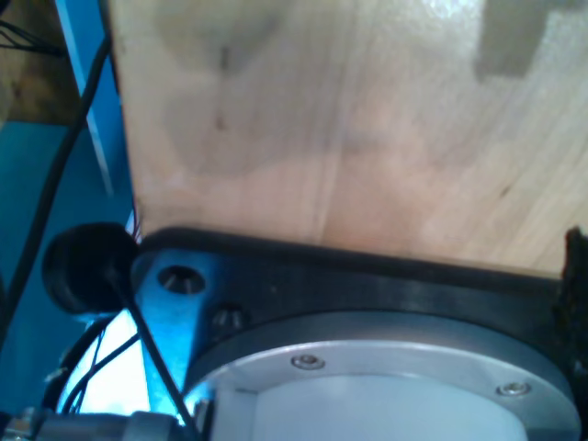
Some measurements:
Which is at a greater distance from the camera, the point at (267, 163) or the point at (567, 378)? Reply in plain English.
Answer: Ranking the point at (267, 163) and the point at (567, 378) by depth, the farther comes out as the point at (567, 378).
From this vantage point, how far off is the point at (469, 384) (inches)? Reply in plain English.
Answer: The estimated depth of the point at (469, 384) from the camera is 5.7 in.
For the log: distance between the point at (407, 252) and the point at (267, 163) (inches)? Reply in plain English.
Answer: The real-world distance between the point at (407, 252) and the point at (267, 163) is approximately 1.4 in.
